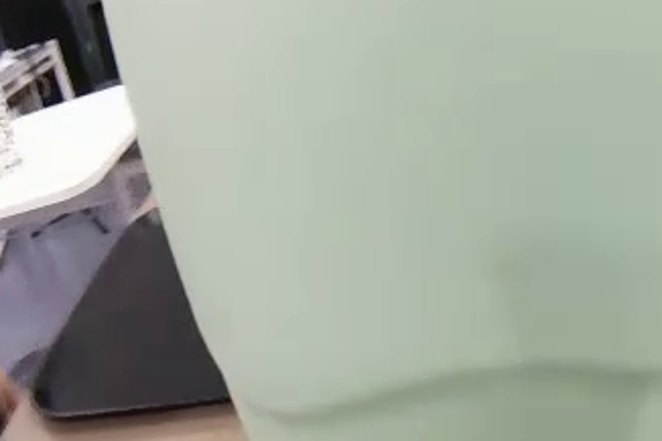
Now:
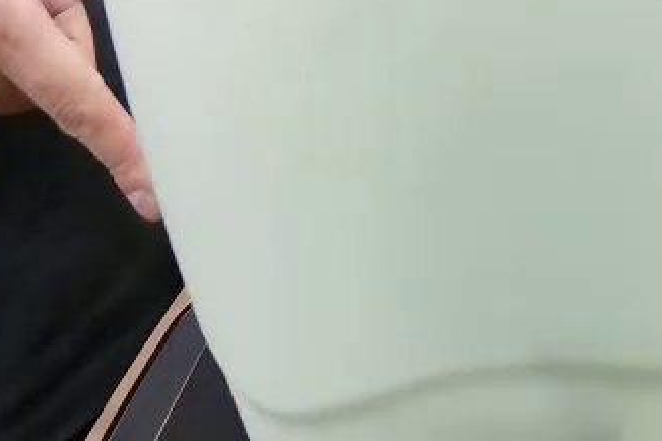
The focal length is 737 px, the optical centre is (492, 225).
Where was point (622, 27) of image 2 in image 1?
moved
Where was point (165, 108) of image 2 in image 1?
on the gripper
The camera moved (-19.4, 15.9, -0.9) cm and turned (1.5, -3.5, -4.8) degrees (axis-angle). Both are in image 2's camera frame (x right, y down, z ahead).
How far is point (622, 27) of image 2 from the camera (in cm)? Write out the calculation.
Match in image 1: it moved, so can't triangulate
Estimated depth ≈ 6.1 cm
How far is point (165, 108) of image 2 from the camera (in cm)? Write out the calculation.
Match in image 1: it moves with the camera, so can't triangulate
Estimated depth ≈ 6.7 cm
